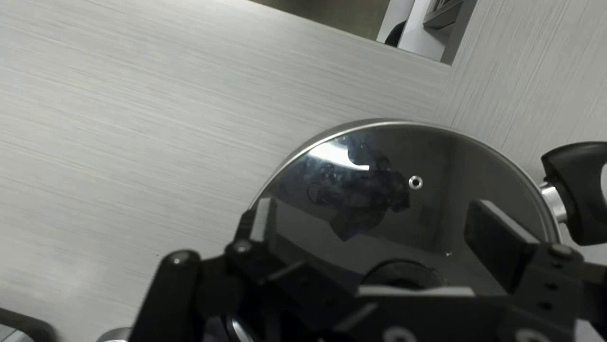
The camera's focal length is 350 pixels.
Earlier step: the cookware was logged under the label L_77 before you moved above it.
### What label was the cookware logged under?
L_77

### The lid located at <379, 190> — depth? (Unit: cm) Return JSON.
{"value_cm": 24.2}

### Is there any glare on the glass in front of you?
Yes, a bright white reflection near its upper left.

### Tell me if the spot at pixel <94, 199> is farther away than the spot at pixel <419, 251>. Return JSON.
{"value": true}

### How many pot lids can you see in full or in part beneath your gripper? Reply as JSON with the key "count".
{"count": 1}

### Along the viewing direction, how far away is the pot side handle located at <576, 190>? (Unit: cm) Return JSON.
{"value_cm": 24.6}

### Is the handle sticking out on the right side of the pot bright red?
No, it's black.

